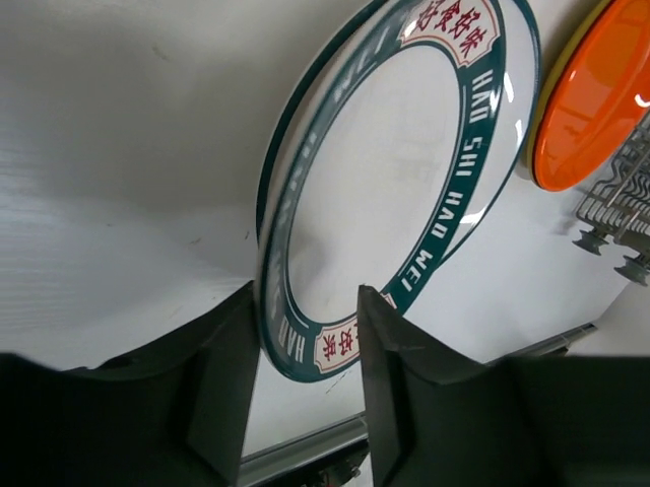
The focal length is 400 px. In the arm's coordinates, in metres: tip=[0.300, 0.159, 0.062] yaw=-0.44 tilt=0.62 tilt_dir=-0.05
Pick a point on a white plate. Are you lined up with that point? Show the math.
White plate: at (398, 154)
Going straight down, the gripper lands at: (250, 225)
Error right in the picture ~ 0.078 m
Error up in the picture ~ 0.019 m
Picture right, in the arm's axes = (cos(yaw), sin(yaw)) = (cos(-0.44), sin(-0.44)) = (0.905, -0.426)
Picture up, in the arm's axes = (-sin(yaw), cos(yaw)) = (0.426, 0.905)
Move = error right * picture right + error up * picture up = 0.078 * (0.905, -0.426) + 0.019 * (0.426, 0.905) = (0.079, -0.016) m
Target = tip + move = (0.300, 0.159) + (0.079, -0.016) = (0.379, 0.143) m
Distance to move = sqrt(0.079**2 + (-0.016)**2) = 0.081 m
Lined up (within 0.02 m)? 0.081 >= 0.02, so no
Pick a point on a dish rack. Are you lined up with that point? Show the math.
Dish rack: at (614, 207)
Going straight down, the gripper lands at: (250, 225)
Error right in the picture ~ 0.370 m
Error up in the picture ~ -0.102 m (measured parallel to the ground, though from here the point appears above the landing spot)
Picture right, in the arm's axes = (cos(yaw), sin(yaw)) = (cos(-0.44), sin(-0.44)) = (0.905, -0.426)
Picture up, in the arm's axes = (-sin(yaw), cos(yaw)) = (0.426, 0.905)
Move = error right * picture right + error up * picture up = 0.370 * (0.905, -0.426) + (-0.102) * (0.426, 0.905) = (0.291, -0.250) m
Target = tip + move = (0.300, 0.159) + (0.291, -0.250) = (0.591, -0.091) m
Distance to move = sqrt(0.291**2 + (-0.250)**2) = 0.384 m
Lined up (within 0.02 m)? 0.384 >= 0.02, so no
